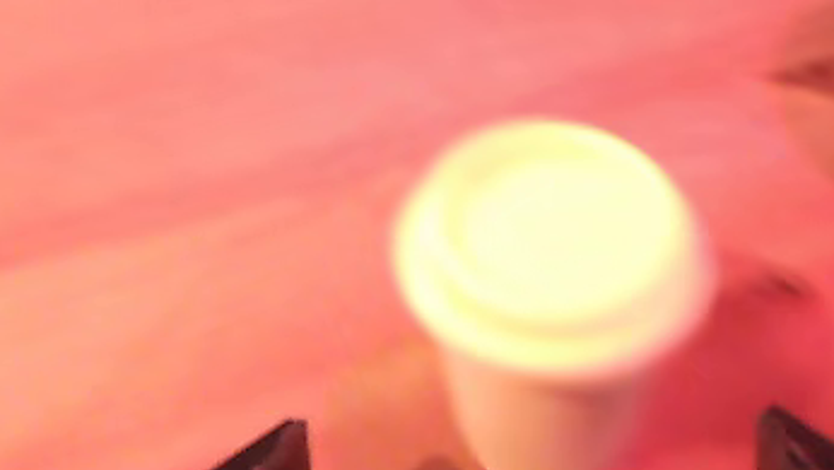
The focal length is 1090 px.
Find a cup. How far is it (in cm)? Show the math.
Location: (550, 251)
Endpoints: (440, 345), (703, 236)
Size in the image = √((703 − 440)² + (345 − 236)²) = 285 px
True size ≈ 3.3 cm
Depth = focal length × true size / size in the image = 1090 × 3.3 / 285 = 12.6 cm
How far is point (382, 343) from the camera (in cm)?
17.0
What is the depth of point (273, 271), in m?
0.181
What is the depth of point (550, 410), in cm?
12.9
